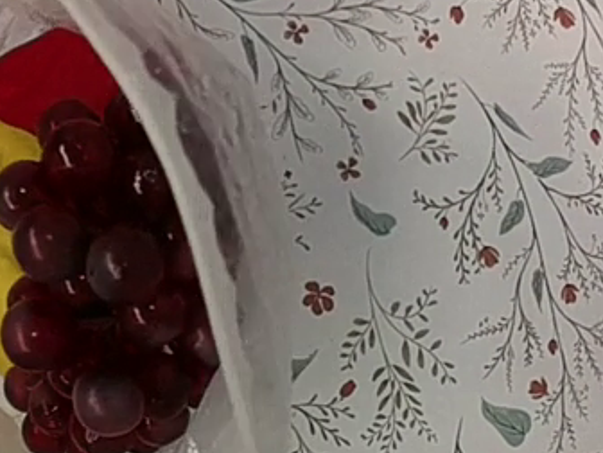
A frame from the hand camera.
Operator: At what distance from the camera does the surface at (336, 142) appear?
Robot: About 31.9 cm.
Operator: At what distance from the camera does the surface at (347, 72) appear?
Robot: About 32.6 cm.
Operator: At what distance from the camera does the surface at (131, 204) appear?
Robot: About 15.6 cm.
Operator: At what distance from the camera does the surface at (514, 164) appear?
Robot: About 32.5 cm.
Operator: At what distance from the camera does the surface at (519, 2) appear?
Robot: About 34.5 cm.
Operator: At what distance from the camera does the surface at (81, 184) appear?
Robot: About 15.0 cm.
